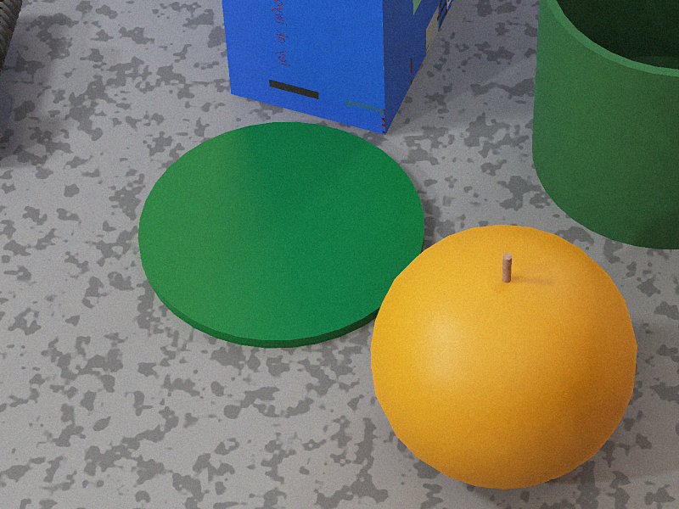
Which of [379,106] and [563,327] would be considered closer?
[563,327]

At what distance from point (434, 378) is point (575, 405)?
0.04m

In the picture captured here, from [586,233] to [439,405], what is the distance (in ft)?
0.42

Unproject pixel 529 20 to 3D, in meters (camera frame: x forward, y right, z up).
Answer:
(0.787, 0.067, 0.082)

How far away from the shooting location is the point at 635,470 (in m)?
0.67

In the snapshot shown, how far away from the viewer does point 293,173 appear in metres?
0.74

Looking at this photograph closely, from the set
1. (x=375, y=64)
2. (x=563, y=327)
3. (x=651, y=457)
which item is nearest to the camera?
(x=563, y=327)

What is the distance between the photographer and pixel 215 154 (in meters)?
0.74

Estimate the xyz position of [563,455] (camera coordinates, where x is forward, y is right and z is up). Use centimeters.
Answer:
(62.6, 6.2, -5.6)

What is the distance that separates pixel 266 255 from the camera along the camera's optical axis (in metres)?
0.72

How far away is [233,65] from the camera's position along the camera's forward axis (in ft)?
2.48

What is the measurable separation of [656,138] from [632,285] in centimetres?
5.4

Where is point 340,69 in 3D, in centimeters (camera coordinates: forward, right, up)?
(73.7, 0.0, 6.1)

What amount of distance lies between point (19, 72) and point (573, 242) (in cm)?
20.4

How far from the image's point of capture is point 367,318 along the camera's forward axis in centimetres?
70.1

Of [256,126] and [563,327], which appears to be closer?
[563,327]

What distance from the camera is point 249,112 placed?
2.502 feet

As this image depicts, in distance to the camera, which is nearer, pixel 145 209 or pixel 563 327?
pixel 563 327

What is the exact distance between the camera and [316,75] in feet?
2.44

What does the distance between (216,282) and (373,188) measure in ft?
0.21

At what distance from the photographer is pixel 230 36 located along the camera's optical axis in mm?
745

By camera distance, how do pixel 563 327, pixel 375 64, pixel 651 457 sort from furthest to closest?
pixel 375 64 → pixel 651 457 → pixel 563 327

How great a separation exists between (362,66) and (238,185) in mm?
56
